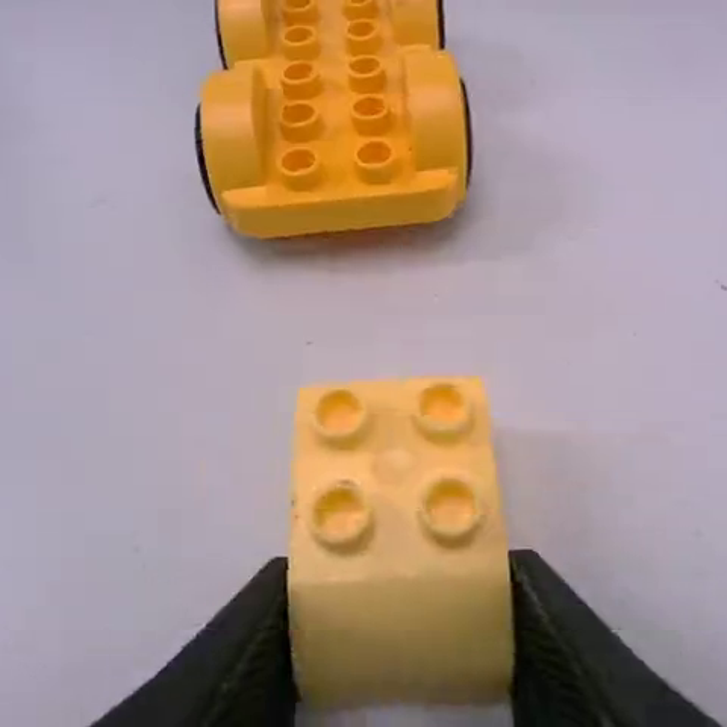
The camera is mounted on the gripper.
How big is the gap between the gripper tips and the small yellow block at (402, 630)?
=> 1.5 cm
